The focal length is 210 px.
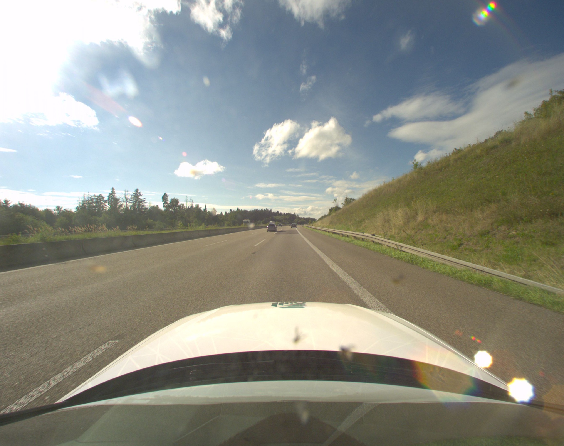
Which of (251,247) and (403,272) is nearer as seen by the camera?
(403,272)

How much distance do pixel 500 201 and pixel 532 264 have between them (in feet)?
16.7

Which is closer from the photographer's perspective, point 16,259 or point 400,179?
point 16,259

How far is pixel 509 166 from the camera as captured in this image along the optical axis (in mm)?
13642

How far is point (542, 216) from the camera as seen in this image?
7664 mm

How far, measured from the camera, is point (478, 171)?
16.7 m

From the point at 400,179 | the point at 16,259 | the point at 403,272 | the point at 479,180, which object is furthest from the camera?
the point at 400,179

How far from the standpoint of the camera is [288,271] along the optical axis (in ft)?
22.1

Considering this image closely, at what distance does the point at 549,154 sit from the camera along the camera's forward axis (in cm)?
1161

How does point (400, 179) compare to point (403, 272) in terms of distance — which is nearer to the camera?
point (403, 272)

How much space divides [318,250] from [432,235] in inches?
261

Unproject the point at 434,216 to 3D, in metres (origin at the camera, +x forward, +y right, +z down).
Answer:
(14.00, 9.85, -0.35)

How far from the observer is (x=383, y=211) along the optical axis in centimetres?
2126

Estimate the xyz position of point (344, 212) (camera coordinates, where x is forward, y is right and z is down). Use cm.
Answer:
(4580, 1277, -197)

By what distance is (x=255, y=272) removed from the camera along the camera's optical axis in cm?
657

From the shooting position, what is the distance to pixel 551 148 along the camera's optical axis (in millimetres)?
12089

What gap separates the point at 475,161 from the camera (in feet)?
62.1

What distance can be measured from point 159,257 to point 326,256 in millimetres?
7814

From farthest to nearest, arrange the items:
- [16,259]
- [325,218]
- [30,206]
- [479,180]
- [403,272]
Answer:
[30,206] > [325,218] > [479,180] > [16,259] > [403,272]

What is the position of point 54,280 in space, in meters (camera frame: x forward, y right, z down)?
(5.97, -6.53, 1.65)

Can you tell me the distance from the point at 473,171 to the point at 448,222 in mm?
8686

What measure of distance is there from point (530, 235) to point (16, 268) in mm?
18405

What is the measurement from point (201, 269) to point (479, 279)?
7.78 m
